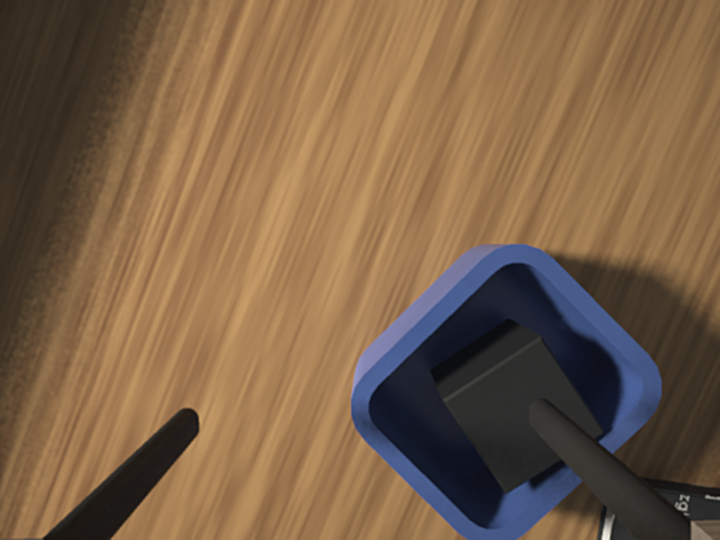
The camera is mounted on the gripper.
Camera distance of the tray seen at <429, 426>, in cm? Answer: The camera is 22.3cm from the tray seen at <429, 426>.
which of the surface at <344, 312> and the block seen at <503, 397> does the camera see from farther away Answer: The surface at <344, 312> is the more distant one.
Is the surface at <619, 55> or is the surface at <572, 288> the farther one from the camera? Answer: The surface at <619, 55>, I'd say.
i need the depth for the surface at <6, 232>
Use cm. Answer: Depth: 22.8cm.
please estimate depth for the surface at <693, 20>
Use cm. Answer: Somewhere near 21.2cm.
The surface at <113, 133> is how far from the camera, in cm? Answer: Its depth is about 22.3cm.
